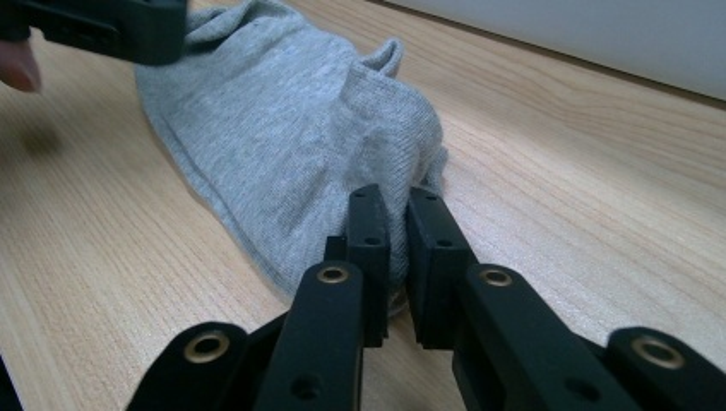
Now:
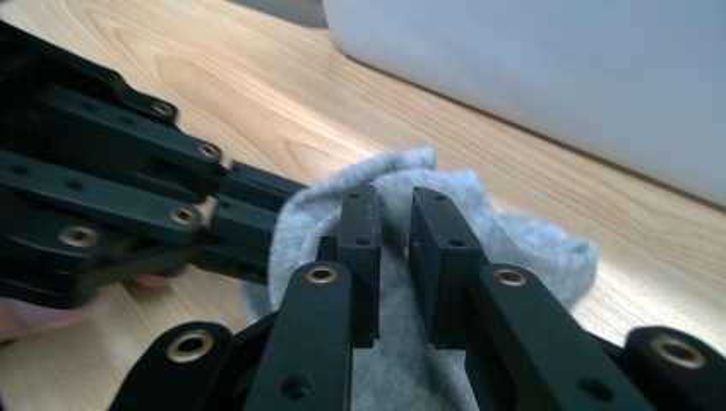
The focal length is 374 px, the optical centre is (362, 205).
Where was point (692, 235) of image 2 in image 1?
[611, 107]
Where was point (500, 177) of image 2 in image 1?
[432, 69]
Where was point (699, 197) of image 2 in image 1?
[625, 74]
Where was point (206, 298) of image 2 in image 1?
[148, 185]
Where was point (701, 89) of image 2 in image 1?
out of view
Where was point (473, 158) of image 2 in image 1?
[408, 55]
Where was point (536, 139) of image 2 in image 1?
[473, 35]
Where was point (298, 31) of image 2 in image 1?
out of view
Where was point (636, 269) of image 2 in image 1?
[550, 139]
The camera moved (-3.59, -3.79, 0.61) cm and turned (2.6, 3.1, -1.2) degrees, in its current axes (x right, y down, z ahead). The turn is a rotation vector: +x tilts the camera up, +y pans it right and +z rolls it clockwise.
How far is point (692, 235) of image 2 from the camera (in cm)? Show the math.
In image 1: (611, 107)
Lens distortion: small
With the camera's turn undone = (611, 107) rotated by (-2.6, -3.1, 1.2) degrees = (582, 133)
Parallax in x = 582 - 692 = -110 px
Pixels from centre = 582 - 362 = 220 px
Depth = (focal length * move right - pixels from centre * move ahead) / parallax = (374 * (-3.59) - 220 * 0.61) / (-110) = (-1342.66 - 134.2) / (-110) = -1476.86 / (-110) = 13.4 cm
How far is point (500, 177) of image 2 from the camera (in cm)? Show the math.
In image 1: (432, 69)
Lens distortion: small
With the camera's turn undone = (432, 69) rotated by (-2.6, -3.1, 1.2) degrees = (413, 90)
Parallax in x = 413 - 500 = -87 px
Pixels from centre = 413 - 362 = 51 px
Depth = (focal length * move right - pixels from centre * move ahead) / parallax = (374 * (-3.59) - 51 * 0.61) / (-87) = (-1342.66 - 31.11) / (-87) = -1373.77 / (-87) = 15.8 cm
